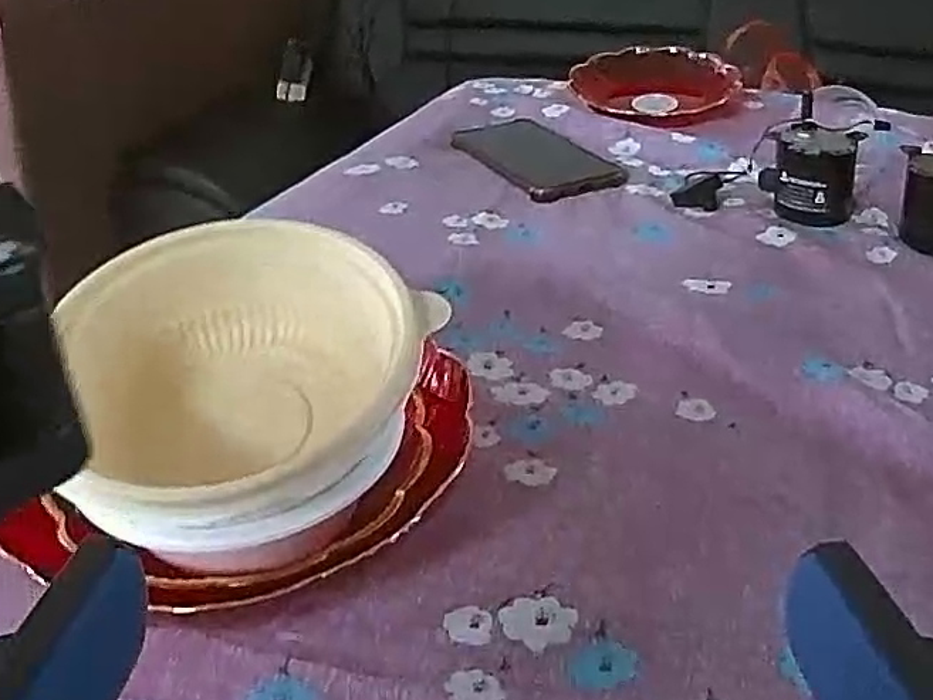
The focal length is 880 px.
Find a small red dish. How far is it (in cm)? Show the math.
Location: (632, 83)
Opposite edges: (570, 85), (740, 85)
Apparent size = 740 - 570 = 170 px
Actual size ~ 16.2 cm
Depth = focal length * actual size / apparent size = 880 * 16.2 / 170 = 83.9 cm
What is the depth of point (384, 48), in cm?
175.7
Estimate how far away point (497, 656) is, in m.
0.28
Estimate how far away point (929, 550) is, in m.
0.30
